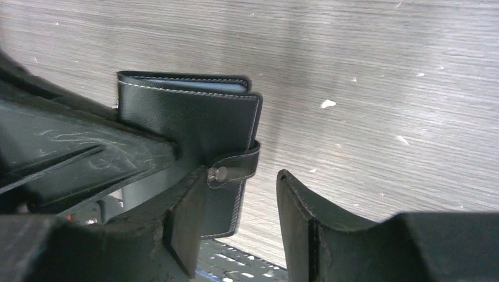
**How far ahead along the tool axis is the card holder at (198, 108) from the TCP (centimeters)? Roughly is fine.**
Still 2 centimeters.

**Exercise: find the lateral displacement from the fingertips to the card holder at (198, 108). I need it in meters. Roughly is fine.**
0.02 meters to the left.

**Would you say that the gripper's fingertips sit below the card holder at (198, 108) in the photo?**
Yes.

